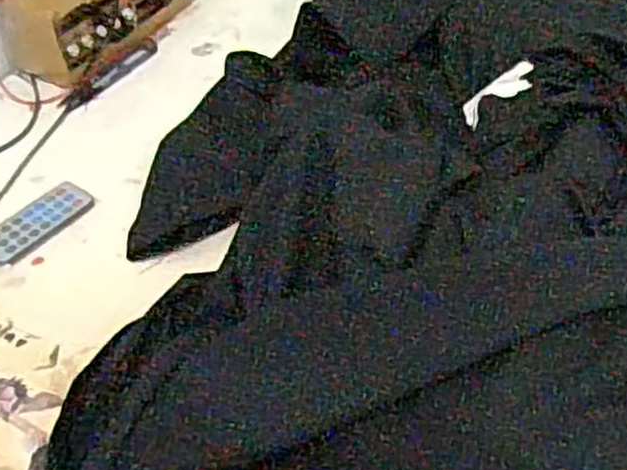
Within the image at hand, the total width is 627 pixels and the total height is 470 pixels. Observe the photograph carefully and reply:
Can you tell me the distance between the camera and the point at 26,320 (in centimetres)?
56.3

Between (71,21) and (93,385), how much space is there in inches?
15.54

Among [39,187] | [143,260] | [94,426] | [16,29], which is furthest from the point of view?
[16,29]

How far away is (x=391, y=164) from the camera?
0.529m

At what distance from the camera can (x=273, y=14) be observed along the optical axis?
0.793m

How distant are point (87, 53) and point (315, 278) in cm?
38.8

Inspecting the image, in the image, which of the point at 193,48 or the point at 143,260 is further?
the point at 193,48

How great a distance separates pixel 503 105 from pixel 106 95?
0.374m

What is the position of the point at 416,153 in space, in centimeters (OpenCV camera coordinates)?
(7.3, -5.8, 53.3)

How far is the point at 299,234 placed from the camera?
1.636 feet

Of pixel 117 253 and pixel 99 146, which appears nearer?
pixel 117 253

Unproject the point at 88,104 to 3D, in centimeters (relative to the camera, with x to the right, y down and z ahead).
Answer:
(-20.0, -11.8, 71.5)

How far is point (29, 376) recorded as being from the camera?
20.85 inches

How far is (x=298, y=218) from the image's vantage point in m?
0.507

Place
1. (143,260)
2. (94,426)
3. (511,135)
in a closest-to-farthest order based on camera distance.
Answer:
(94,426), (511,135), (143,260)

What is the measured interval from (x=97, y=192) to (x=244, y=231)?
7.22 inches

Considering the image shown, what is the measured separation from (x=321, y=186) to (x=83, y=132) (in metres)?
0.272

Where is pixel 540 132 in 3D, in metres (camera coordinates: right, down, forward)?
(0.158, -0.072, 0.515)

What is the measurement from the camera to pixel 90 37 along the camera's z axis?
2.436ft

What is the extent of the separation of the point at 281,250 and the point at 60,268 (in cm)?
18.9

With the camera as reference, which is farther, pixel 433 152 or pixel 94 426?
pixel 433 152

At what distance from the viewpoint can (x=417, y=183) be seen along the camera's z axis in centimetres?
51.0

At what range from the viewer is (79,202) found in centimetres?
63.1
